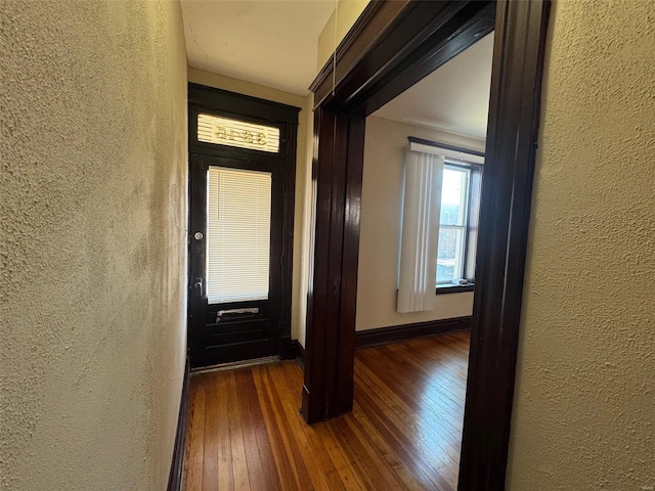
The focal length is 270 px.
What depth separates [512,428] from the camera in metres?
0.63

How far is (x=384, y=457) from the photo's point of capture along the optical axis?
5.29ft

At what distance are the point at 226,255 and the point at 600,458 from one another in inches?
94.3

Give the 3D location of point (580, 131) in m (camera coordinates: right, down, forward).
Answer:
(0.48, -0.22, 0.52)

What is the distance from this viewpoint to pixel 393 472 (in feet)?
5.01

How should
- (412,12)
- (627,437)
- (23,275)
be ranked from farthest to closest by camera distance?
(412,12), (627,437), (23,275)

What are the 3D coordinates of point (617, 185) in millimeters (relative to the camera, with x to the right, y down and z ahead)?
(501, -103, 472)

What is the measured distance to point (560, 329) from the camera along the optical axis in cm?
55

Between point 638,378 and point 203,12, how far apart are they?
2.36m

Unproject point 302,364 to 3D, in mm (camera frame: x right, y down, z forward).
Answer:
(-236, 1122, 2568)

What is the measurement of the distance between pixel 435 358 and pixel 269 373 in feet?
5.65

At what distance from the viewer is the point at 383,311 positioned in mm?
3152

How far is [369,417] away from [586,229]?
190 cm

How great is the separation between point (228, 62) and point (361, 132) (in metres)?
1.24

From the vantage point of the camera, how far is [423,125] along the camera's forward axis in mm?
3127

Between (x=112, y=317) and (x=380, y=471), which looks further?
(x=380, y=471)

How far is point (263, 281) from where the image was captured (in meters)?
2.58

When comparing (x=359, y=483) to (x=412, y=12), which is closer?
(x=412, y=12)

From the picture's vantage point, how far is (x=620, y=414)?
47cm

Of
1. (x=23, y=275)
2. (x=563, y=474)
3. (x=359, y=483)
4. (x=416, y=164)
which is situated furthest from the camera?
(x=416, y=164)

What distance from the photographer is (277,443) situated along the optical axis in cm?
168

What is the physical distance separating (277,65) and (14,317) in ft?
7.83

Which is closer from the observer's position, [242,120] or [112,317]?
[112,317]
